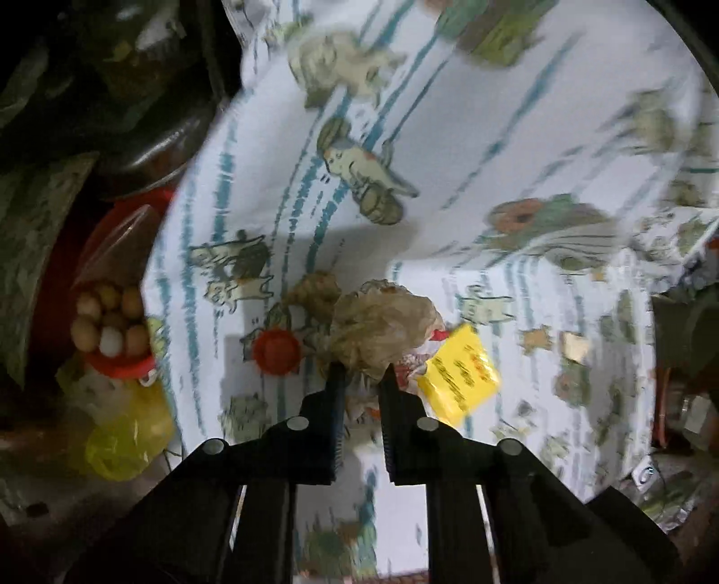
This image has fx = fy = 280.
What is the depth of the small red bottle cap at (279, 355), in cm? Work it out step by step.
Physical span: about 2.9 cm
Edges: (264, 331), (289, 372)
Apparent span = sqrt((289 - 264)^2 + (372 - 331)^2) = 48 px
Distance = focal length * physical span / apparent span = 280 * 2.9 / 48 = 16.9 cm
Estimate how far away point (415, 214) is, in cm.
10.9
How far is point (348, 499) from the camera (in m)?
0.149
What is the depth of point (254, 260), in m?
0.151
